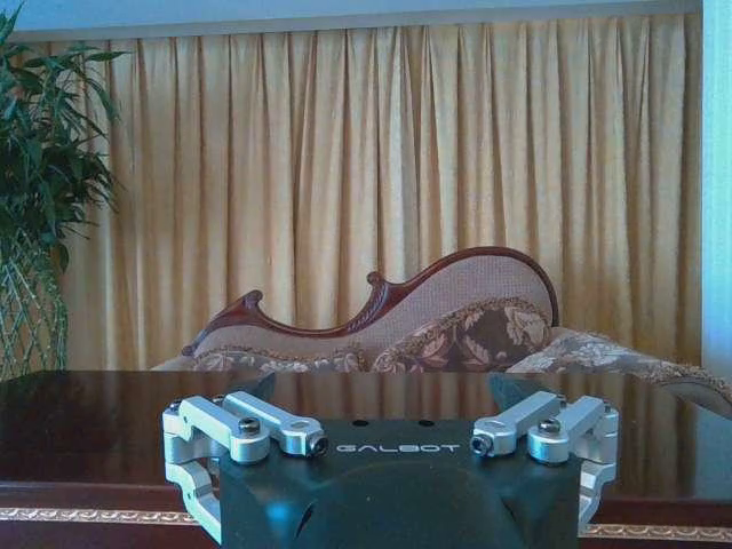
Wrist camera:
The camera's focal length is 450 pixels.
does the spot at pixel (x=208, y=251) sit further than 20 feet away from the lens
Format: JSON Answer: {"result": false}
Distance of the spot at pixel (x=152, y=198) relative to the spot at pixel (x=461, y=270)? Give it in feet. Format: JSON Answer: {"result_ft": 6.1}
How distant is the spot at pixel (x=569, y=231) from the spot at pixel (x=167, y=134)? Give it in feet. Format: JSON Answer: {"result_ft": 7.8}
Checking: how far is the spot at pixel (x=208, y=251) from the spot at pixel (x=455, y=61)? Give it in feet. Format: JSON Answer: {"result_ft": 5.9}
Verify: the spot at pixel (x=167, y=134) has smaller depth from the camera than the spot at pixel (x=461, y=270). Format: JSON Answer: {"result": false}
What's the depth of the spot at pixel (x=569, y=231) in this frame? Give it in feet. Format: JSON Answer: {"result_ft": 8.3}
